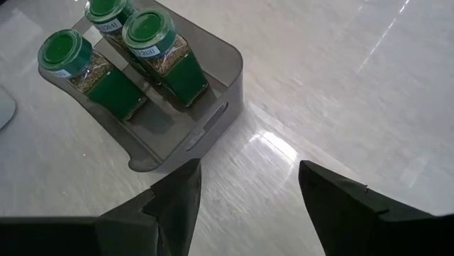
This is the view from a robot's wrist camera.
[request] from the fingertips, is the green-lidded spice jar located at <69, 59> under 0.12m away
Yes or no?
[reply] no
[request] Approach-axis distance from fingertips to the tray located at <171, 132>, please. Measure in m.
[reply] 0.171
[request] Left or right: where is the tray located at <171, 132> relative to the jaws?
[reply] left
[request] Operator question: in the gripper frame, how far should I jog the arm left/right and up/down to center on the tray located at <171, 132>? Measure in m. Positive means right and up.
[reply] (-0.082, -0.049)
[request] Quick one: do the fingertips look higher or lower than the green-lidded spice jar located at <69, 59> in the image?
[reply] lower
